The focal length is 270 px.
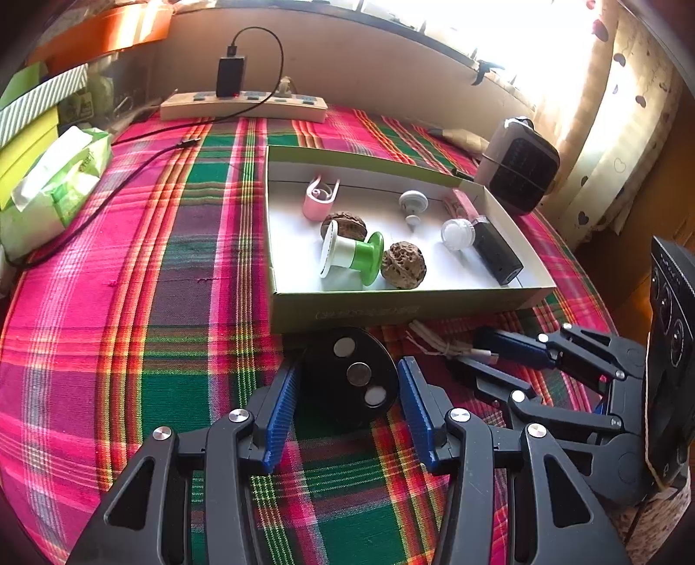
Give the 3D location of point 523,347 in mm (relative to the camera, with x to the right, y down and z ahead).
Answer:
(109, 32, 139)

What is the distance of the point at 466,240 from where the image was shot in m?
0.209

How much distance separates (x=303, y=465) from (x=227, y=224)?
15.9 cm

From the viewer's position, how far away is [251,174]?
21.1 centimetres

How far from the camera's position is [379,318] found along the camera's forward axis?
0.474 feet

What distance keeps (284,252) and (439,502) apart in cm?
17.4

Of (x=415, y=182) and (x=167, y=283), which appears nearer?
(x=167, y=283)

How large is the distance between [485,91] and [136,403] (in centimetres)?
77.5

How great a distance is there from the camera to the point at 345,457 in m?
0.109

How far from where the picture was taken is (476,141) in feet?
1.454

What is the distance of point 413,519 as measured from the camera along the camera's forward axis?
3.75 inches

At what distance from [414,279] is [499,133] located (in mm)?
286

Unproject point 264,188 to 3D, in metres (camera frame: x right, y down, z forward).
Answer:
(-0.050, -0.065, 0.148)

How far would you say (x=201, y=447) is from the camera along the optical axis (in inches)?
2.53

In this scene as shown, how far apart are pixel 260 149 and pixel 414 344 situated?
244 millimetres

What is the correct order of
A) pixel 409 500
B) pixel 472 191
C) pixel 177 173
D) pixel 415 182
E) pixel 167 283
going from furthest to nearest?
pixel 472 191, pixel 415 182, pixel 177 173, pixel 167 283, pixel 409 500

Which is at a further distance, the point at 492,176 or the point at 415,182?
the point at 492,176

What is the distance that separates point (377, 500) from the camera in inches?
3.91

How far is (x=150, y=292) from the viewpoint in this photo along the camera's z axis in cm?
12.6

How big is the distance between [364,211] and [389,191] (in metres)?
0.050

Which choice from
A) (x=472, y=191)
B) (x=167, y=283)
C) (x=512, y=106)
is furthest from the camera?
(x=512, y=106)

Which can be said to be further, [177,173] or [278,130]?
[278,130]

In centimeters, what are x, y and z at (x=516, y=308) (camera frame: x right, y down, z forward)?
(14.8, 1.1, 20.1)
